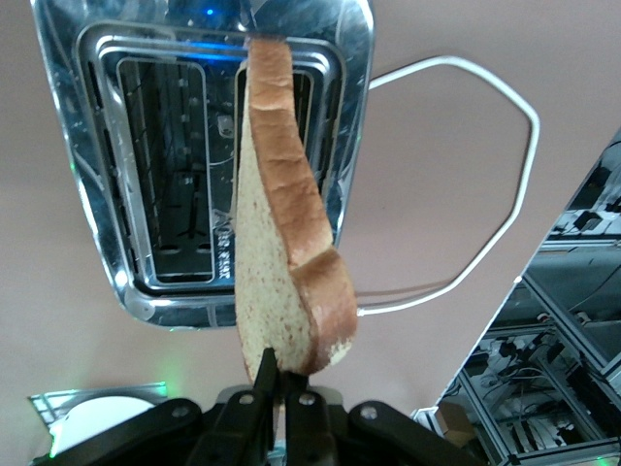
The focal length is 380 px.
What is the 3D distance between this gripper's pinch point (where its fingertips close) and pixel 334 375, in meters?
0.571

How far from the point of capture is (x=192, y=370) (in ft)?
1.994

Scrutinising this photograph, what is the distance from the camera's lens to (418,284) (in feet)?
1.904

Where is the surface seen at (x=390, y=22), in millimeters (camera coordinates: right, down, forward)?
(71, -195, 342)

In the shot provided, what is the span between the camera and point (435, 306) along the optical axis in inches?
24.52

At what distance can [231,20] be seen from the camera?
159mm

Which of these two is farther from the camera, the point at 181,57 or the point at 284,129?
the point at 181,57

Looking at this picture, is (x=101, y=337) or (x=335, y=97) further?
(x=101, y=337)

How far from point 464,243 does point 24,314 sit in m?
0.596

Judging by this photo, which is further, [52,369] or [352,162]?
[52,369]

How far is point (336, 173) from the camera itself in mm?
218

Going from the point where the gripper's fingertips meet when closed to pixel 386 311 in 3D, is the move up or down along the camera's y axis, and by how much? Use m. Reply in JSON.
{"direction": "down", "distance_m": 0.059}

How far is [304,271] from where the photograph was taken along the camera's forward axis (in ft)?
0.380

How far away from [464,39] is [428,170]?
14.4 cm

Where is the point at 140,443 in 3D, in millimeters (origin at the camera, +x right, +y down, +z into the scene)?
(-44, 54, 96)

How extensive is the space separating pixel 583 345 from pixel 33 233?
1.448 m

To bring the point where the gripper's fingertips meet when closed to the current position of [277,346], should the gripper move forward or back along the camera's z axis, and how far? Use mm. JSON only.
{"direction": "back", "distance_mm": 24}

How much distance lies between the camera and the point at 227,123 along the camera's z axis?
18.8 centimetres

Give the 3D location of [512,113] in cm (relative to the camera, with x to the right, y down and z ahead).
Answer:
(22.8, -13.9, 42.5)

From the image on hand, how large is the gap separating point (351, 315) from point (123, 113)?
146 mm

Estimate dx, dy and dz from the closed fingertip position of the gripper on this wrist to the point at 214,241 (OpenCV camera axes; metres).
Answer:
(-0.050, -0.056, 0.069)

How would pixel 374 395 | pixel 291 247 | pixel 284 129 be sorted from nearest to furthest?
pixel 291 247 < pixel 284 129 < pixel 374 395

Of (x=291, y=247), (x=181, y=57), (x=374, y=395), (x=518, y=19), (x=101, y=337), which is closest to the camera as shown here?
(x=291, y=247)

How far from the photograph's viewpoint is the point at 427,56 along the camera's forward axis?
36.8 centimetres

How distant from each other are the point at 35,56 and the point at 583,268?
227.5cm

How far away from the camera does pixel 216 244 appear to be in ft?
0.769

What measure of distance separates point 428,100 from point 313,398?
36.1cm
